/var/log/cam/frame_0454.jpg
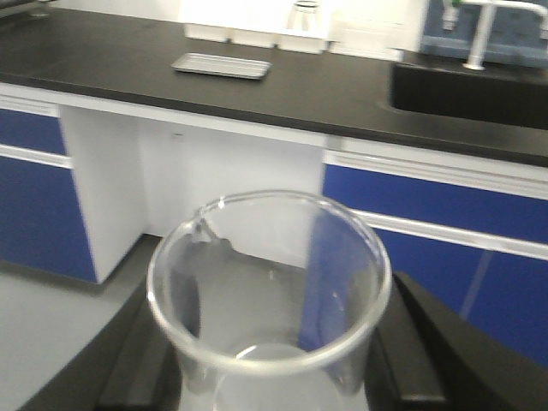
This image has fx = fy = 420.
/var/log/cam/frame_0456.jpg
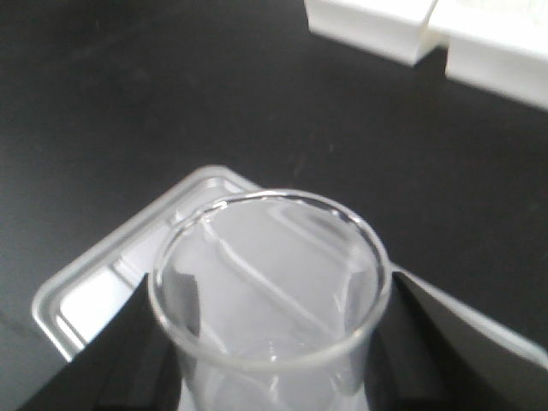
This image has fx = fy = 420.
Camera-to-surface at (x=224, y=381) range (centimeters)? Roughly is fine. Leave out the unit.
8
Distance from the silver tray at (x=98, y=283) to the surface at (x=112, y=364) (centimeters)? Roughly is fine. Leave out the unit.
19
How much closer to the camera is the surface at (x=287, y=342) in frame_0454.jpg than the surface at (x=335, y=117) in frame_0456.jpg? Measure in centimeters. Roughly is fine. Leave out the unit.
21
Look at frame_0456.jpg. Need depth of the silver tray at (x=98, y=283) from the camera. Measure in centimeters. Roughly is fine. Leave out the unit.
25
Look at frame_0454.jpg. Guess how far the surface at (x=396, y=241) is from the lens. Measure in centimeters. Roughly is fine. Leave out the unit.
99
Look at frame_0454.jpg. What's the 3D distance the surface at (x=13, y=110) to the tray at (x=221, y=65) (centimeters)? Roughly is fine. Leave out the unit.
54
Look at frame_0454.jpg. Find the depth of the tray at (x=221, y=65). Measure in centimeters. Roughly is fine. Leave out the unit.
115
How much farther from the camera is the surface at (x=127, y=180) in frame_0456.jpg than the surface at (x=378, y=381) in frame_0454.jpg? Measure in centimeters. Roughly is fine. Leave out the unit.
23
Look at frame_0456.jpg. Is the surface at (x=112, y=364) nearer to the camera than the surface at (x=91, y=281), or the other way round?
surface at (x=112, y=364)
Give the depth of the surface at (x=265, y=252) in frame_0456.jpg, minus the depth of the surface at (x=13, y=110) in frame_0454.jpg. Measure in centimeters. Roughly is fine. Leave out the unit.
-95
